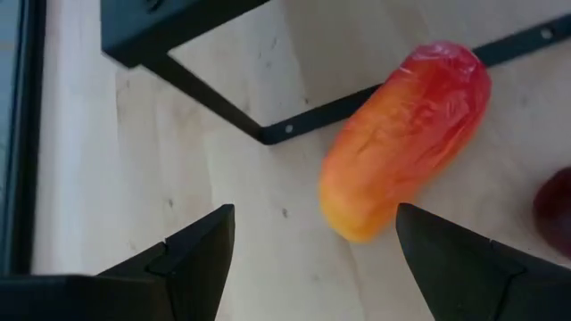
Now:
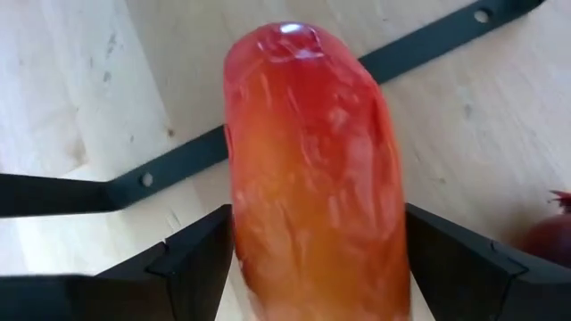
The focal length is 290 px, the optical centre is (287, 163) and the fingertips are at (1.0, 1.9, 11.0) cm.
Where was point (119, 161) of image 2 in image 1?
[272, 116]
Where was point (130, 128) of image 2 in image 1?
[280, 97]
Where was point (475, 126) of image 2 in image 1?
[529, 111]
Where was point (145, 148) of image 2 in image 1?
[289, 109]
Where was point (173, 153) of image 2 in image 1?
[308, 113]
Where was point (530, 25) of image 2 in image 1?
out of view
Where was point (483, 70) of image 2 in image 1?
[541, 73]
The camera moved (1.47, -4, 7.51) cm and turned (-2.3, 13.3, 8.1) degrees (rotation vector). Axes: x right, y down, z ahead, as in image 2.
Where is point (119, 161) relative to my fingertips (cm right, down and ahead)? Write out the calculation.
In image 1: (272, 116)
Lens distortion: small
Without the rotation = (272, 116) rotated by (2.3, -13.3, -8.1) degrees = (194, 109)
Shift in x = 194 - 119 = 75 px
Pixels from centre = 194 - 287 = -93 px
Depth = (focal length · move right - pixels from centre · move ahead) / shift = (290 · 1.47 - (-93) · 7.51) / 75 = (426.3 - (-698.43)) / 75 = 1124.73 / 75 = 15.0 cm
Right of the camera = (x - centre x) · depth / focal length = (119 - 287) · 15.0 / 290 = -8.7 cm
Down from the camera = (y - centre y) · depth / focal length = (161 - 163) · 15.0 / 290 = -0.1 cm
From the fingertips = (right, down, depth) - fingertips = (-8.7, -0.1, 15.0) - (1.0, 1.9, 11.0) = (-9.7, -2.0, 4.0) cm
Would closing now pinch that exact spot? no
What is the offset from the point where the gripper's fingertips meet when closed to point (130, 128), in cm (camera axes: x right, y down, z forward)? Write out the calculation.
In image 1: (280, 97)
Lens distortion: small
Without the rotation = (280, 97) rotated by (2.3, -13.3, -8.1) degrees = (200, 89)
Shift in x = 200 - 130 = 70 px
Pixels from centre = 200 - 287 = -87 px
Depth = (focal length · move right - pixels from centre · move ahead) / shift = (290 · 1.47 - (-87) · 7.51) / 70 = (426.3 - (-653.37)) / 70 = 1079.67 / 70 = 15.4 cm
Right of the camera = (x - centre x) · depth / focal length = (130 - 287) · 15.4 / 290 = -8.3 cm
Down from the camera = (y - centre y) · depth / focal length = (128 - 163) · 15.4 / 290 = -1.9 cm
From the fingertips = (right, down, depth) - fingertips = (-8.3, -1.9, 15.4) - (1.0, 1.9, 11.0) = (-9.3, -3.8, 4.4) cm
Would closing now pinch that exact spot? no
